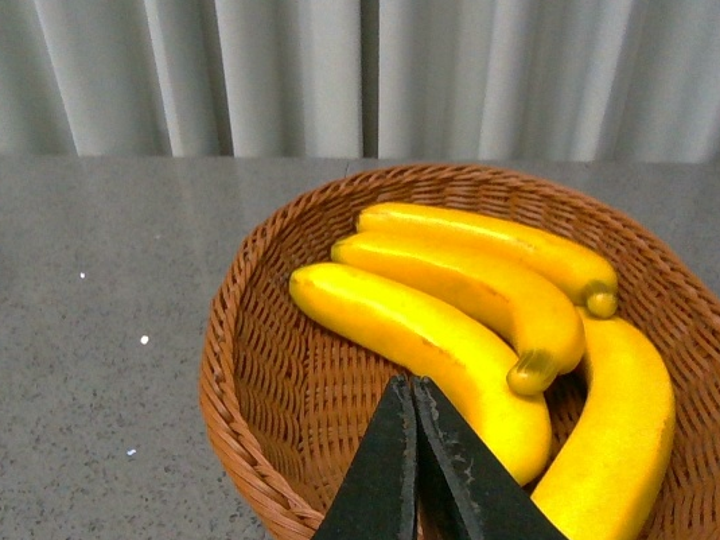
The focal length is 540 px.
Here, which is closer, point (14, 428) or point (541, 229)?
point (14, 428)

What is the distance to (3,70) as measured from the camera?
604 mm

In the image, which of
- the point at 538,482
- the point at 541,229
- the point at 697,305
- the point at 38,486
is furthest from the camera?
the point at 541,229

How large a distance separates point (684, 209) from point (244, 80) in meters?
0.475

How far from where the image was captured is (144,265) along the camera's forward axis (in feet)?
1.397

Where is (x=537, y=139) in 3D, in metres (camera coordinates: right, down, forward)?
(0.213, -0.157, 0.644)

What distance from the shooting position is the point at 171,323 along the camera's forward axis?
363 millimetres

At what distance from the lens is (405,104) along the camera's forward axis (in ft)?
2.003

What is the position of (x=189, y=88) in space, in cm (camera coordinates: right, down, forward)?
(-19.7, -20.9, 60.9)

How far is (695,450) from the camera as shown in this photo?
0.802 ft

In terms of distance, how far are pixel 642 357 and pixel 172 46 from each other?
1.789 ft

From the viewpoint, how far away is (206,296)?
390 mm

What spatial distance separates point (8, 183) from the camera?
22.38 inches

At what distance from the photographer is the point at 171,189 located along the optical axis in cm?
55.3

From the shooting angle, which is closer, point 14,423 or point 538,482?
point 538,482

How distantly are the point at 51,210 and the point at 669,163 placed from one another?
2.199 ft

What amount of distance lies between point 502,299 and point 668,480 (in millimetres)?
115

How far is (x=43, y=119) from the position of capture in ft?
2.148

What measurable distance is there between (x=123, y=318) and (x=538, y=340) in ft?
0.897

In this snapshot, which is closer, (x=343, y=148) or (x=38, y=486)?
(x=38, y=486)

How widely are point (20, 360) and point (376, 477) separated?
338 mm

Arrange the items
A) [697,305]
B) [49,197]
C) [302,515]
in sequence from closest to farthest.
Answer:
[302,515] → [697,305] → [49,197]

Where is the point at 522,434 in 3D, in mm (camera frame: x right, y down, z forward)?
(68, 69, 227)
